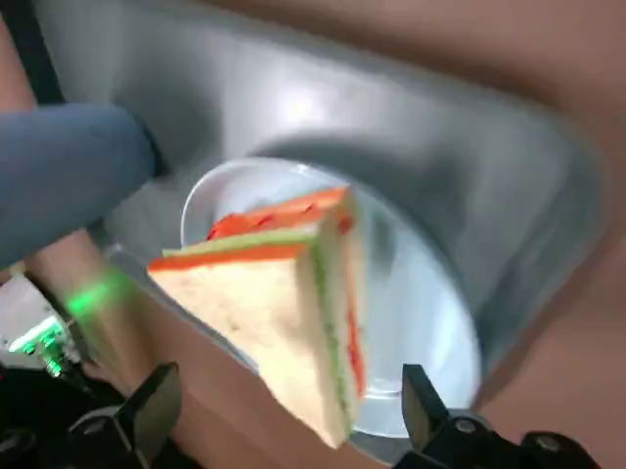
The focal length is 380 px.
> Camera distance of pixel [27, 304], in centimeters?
71.3 cm.
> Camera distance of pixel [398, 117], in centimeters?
14.7 cm.
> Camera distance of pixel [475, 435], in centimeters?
9.2 cm.
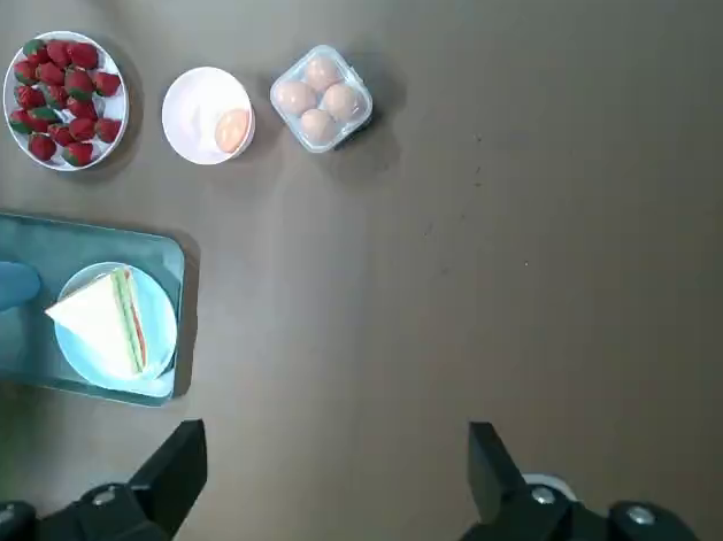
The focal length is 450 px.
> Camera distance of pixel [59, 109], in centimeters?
60.8 cm.
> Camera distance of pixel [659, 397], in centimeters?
56.6 cm.
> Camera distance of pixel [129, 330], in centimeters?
59.1 cm.
